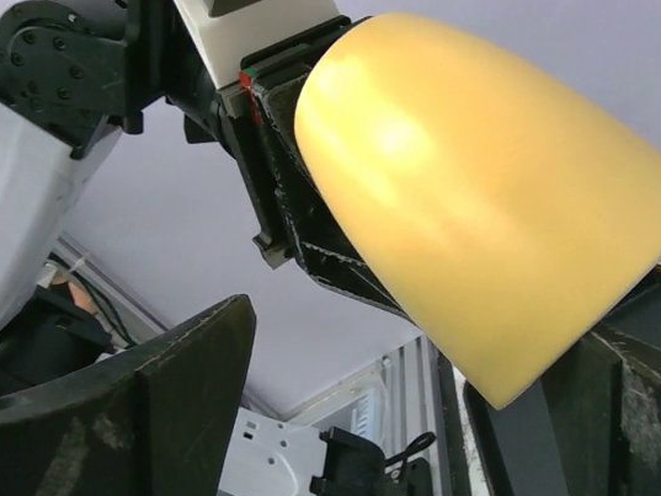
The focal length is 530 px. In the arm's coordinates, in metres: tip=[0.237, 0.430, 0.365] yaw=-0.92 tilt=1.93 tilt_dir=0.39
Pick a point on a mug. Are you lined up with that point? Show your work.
Mug: pixel (484, 197)
Going straight down, the gripper lands: below the picture
Offset right in the picture ≈ 0.040 m
Offset up in the picture ≈ -0.028 m (measured in the arm's xy plane; from this camera angle, the point appears above the landing spot)
Picture right, in the arm's axes = (cos(yaw), sin(yaw)) = (cos(-0.92), sin(-0.92)) = (0.606, -0.796)
Picture up, in the arm's axes = (-sin(yaw), cos(yaw)) = (0.796, 0.606)
Move = offset right × picture right + offset up × picture up = 0.040 × (0.606, -0.796) + (-0.028) × (0.796, 0.606) = (0.002, -0.049) m
New position = tip + move = (0.237, 0.430) + (0.002, -0.049) = (0.239, 0.381) m
Distance to move = √(0.002² + (-0.049)²) = 0.049 m
Lined up (within 0.02 m)? 0.049 ≥ 0.02, so no
